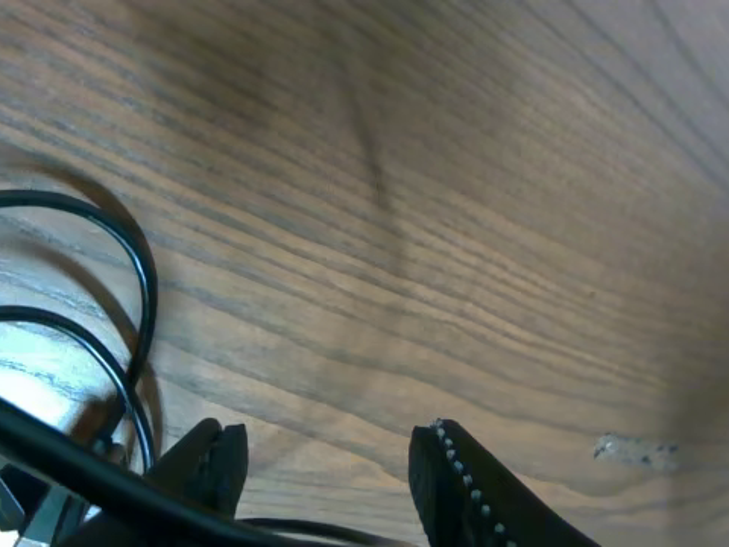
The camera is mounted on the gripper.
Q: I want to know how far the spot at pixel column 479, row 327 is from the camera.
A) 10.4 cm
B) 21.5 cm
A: B
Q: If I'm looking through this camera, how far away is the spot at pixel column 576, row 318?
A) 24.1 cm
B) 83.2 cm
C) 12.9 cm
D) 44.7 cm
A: A
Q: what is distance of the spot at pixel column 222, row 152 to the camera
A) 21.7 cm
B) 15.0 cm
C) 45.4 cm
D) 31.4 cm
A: B
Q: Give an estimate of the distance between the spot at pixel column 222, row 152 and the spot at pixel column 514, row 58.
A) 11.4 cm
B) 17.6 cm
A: A
